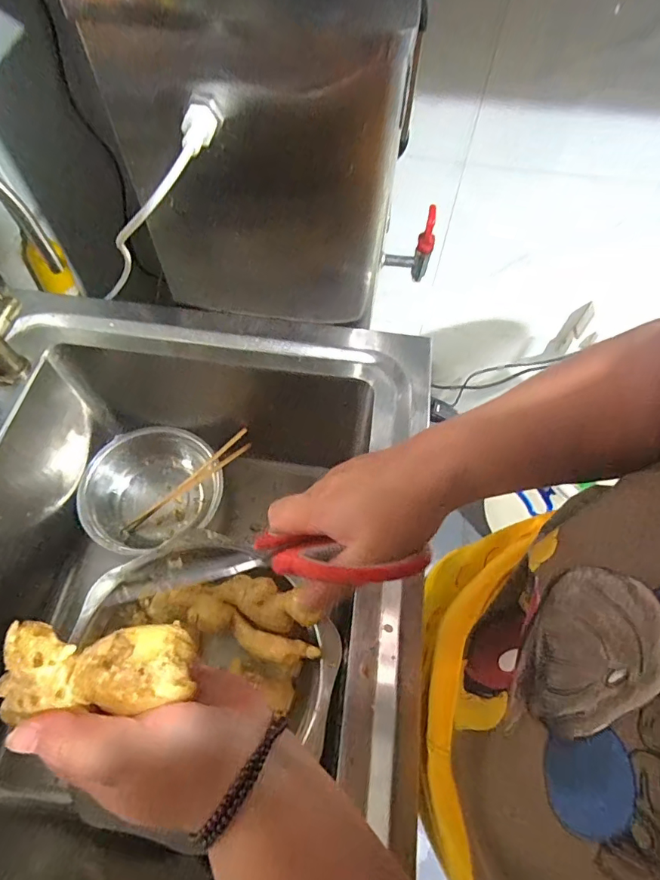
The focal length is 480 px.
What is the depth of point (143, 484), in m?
0.682
